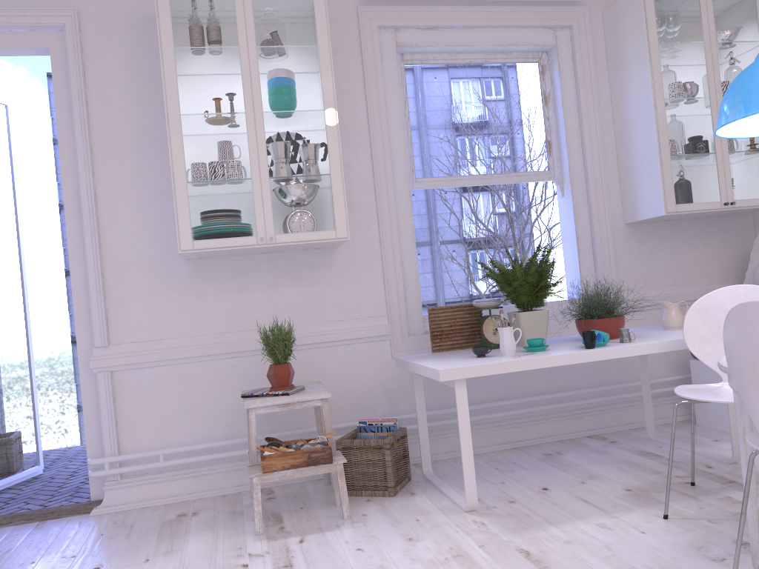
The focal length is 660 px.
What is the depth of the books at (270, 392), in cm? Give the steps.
Edge pixels: (241, 393), (304, 389)
Physical size ≈ 29.7 cm
Apparent size = √((304 - 241)² + (393 - 389)²) = 63 px
Depth = focal length · physical size / apparent size = 660 · 29.7 / 63 = 311.1 cm
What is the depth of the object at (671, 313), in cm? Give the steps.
Edge pixels: (658, 303), (687, 303)
Physical size ≈ 15.5 cm
Apparent size = 687 - 658 = 29 px
Depth = focal length · physical size / apparent size = 660 · 15.5 / 29 = 352.8 cm
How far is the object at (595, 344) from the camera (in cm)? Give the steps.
Edge pixels: (584, 345), (608, 343)
Physical size ≈ 10.8 cm
Apparent size = √((608 - 584)² + (345 - 343)²) = 24 px
Depth = focal length · physical size / apparent size = 660 · 10.8 / 24 = 297.0 cm
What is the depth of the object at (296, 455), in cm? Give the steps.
Edge pixels: (256, 447), (333, 436)
Physical size ≈ 33.9 cm
Apparent size = √((333 - 256)² + (447 - 436)²) = 78 px
Depth = focal length · physical size / apparent size = 660 · 33.9 / 78 = 286.8 cm
